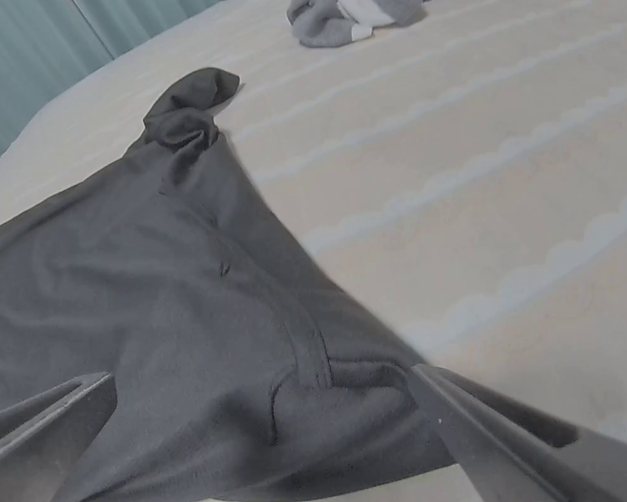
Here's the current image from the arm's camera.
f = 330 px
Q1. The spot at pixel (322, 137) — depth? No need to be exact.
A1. About 25 cm.

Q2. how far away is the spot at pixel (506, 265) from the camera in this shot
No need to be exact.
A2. Looks like 15 cm.

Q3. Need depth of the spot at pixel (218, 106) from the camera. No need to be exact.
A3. I'd estimate 34 cm.

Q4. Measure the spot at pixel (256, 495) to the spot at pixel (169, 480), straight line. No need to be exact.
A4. Straight line: 4 cm.

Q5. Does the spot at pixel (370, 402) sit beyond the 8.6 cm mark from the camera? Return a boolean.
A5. True

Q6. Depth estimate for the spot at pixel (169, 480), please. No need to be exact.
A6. The depth is 12 cm.

